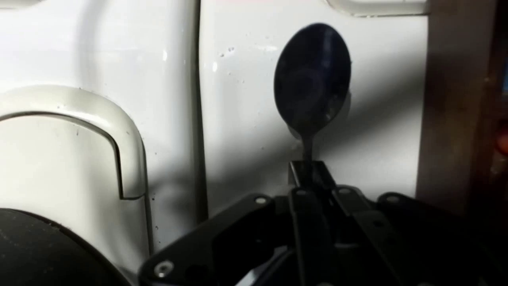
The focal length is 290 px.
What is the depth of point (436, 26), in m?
0.167
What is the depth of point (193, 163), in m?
0.184
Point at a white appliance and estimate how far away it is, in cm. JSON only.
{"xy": [246, 118], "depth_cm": 18.1}
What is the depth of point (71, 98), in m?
0.172
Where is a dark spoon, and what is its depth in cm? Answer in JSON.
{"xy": [313, 79], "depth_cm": 14.2}
